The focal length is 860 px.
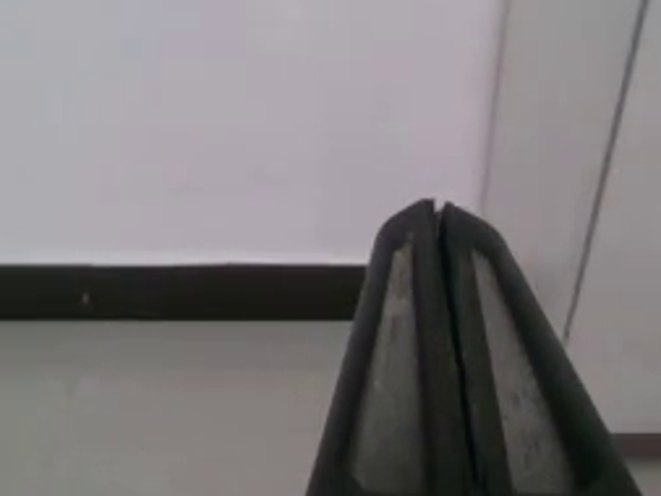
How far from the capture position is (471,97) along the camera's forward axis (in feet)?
1.82

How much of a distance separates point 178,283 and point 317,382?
4.92 inches

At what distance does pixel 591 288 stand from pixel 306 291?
0.28m

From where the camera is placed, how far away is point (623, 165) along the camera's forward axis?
0.35 m

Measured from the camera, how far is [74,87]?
54.9 centimetres

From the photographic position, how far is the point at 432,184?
1.951 feet

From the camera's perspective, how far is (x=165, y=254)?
24.51 inches

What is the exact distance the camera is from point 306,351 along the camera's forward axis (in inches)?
25.04

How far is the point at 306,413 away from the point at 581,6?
34.4 cm

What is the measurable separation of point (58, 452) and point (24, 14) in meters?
0.28

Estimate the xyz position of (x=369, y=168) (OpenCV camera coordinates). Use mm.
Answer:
(27, -55, 587)

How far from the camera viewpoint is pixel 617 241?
1.247 ft

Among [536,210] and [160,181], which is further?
[160,181]

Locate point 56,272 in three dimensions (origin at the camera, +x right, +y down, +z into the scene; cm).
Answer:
(-19.9, 1.8, 62.3)

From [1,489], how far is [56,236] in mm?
176

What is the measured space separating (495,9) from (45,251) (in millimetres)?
355

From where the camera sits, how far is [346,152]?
579 millimetres

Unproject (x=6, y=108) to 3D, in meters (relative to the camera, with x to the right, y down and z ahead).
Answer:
(-0.209, -0.090, 0.557)

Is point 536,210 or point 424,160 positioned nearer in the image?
point 536,210

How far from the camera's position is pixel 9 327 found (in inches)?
25.53
